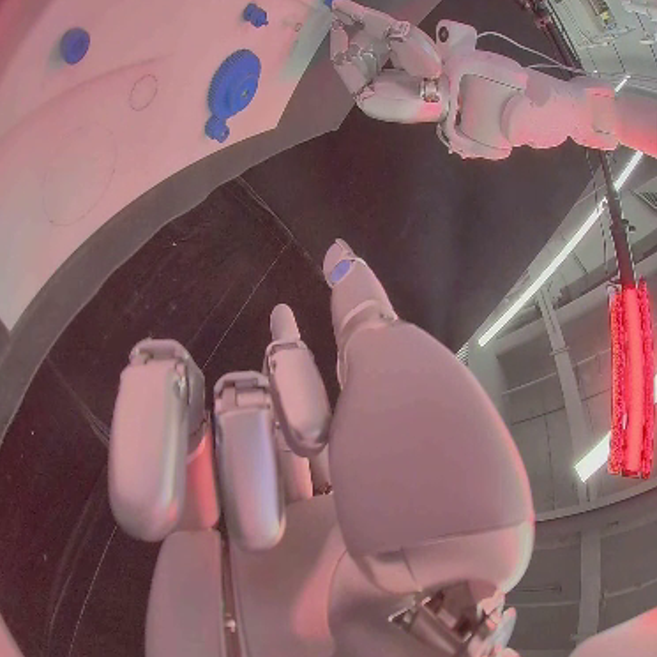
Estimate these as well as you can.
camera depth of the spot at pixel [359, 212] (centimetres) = 92
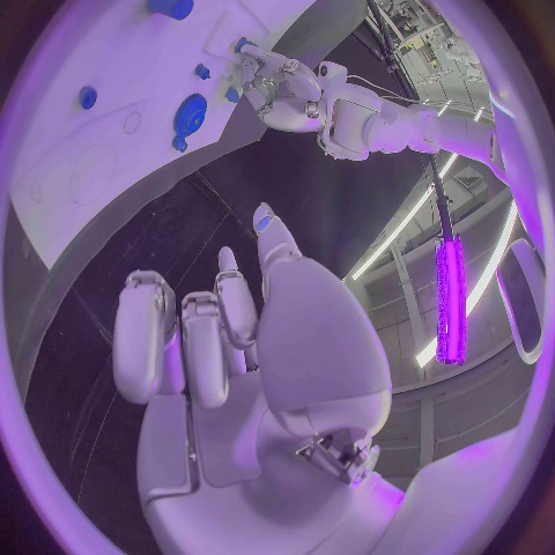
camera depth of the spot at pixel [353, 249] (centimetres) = 126
